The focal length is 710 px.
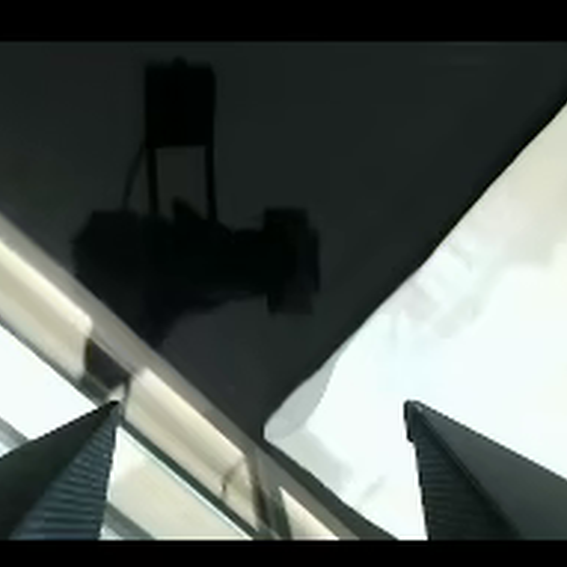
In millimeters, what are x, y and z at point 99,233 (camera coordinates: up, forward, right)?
(16, 230, -60)

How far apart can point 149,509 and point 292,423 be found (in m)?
0.062

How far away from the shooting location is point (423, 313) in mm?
247

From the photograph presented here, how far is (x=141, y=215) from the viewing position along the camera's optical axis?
230 mm

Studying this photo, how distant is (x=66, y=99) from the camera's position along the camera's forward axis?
0.721ft

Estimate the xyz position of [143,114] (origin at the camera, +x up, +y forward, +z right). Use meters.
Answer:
(0.053, 0.223, -0.044)

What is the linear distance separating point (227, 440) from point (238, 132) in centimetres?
10.7

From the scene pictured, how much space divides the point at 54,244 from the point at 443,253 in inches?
5.08

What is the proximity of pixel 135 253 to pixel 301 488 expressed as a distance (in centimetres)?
10.4

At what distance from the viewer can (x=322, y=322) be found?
24.4 cm

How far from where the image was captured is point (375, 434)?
0.840ft

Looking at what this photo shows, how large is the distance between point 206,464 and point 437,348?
9.2 centimetres

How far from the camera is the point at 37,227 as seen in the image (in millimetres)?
228

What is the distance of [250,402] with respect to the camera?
0.817 ft

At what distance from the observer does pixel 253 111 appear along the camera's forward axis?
0.746ft

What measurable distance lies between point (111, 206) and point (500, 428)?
158 mm

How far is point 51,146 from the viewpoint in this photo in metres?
0.222

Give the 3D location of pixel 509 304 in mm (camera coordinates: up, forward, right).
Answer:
(-7, 250, 78)
